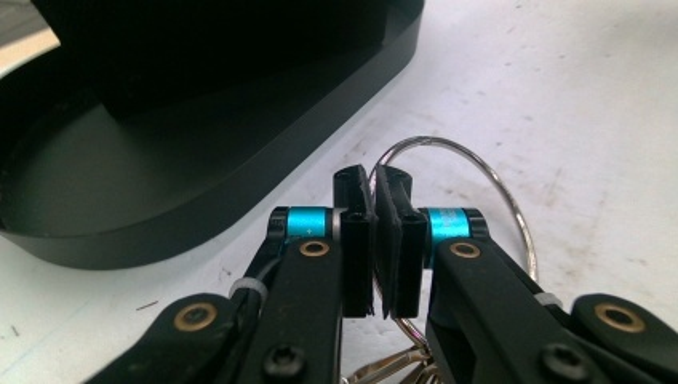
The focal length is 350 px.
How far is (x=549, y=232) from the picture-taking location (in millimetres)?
159

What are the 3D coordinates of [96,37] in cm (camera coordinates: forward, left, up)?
(16.9, 11.8, 7.5)

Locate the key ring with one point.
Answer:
[482, 170]

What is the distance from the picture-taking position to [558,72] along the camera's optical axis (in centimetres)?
23.5

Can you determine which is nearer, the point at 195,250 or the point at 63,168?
the point at 195,250

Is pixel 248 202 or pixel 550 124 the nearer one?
pixel 248 202

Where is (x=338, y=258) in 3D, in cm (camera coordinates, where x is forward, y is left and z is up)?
(7.0, 0.0, -1.4)

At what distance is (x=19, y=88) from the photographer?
18.8 centimetres

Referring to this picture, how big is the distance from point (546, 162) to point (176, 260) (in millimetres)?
192

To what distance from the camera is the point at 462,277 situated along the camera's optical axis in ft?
0.21

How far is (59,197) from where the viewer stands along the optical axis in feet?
0.56

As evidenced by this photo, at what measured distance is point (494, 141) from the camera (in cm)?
19.5

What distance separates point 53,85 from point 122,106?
43 mm

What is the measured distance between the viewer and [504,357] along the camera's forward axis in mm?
48

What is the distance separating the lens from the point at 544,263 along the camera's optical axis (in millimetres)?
149

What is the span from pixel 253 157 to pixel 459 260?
0.339 ft

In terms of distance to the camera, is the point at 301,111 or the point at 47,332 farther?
the point at 301,111

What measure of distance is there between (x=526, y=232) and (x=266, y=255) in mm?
128
